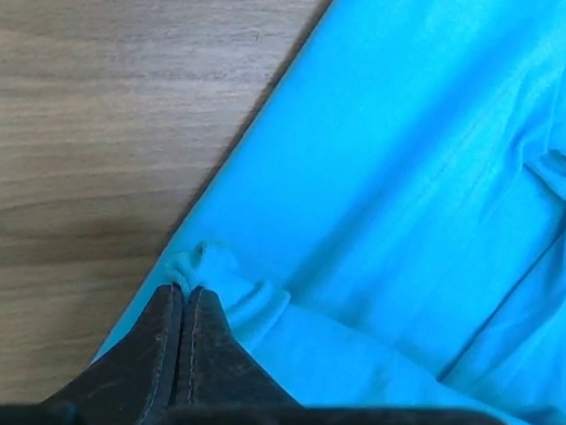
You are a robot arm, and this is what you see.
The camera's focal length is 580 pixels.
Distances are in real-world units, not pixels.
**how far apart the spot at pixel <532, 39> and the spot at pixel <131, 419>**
Just about 20.5 cm.

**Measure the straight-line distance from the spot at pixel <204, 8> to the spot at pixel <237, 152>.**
~4.6 cm

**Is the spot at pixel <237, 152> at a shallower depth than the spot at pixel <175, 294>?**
nope

